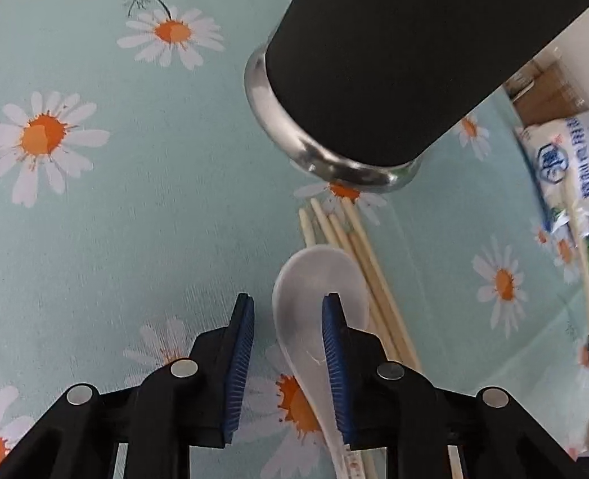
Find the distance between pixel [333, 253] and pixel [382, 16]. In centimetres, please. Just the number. 9.5
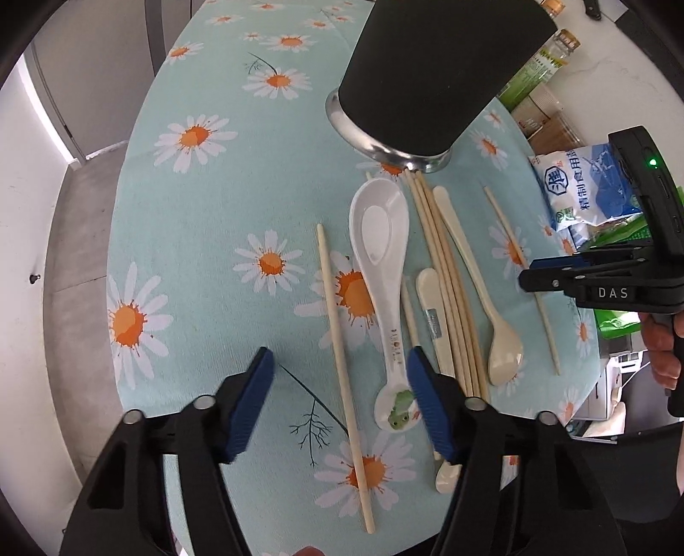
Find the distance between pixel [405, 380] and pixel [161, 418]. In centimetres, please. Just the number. 12.2
